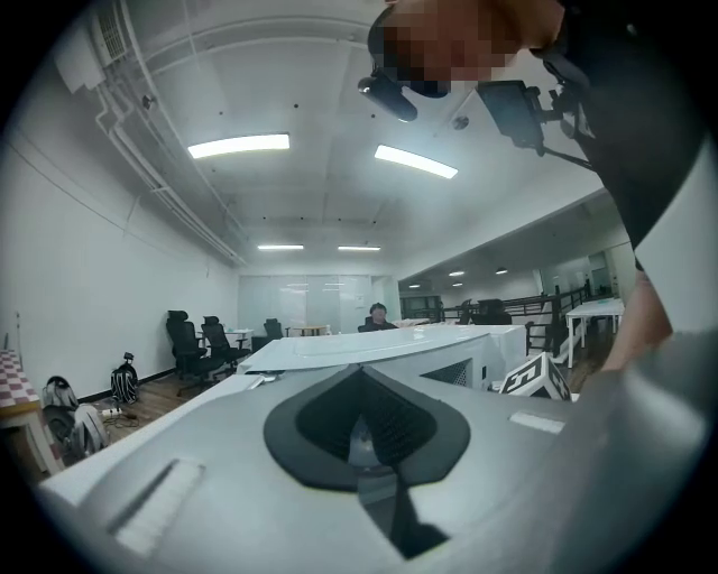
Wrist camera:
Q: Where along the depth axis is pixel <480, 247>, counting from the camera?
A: Depth: 3.02 metres.
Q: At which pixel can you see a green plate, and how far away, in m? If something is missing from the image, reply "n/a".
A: n/a
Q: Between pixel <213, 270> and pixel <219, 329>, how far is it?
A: Around 2.16 metres, point to point.
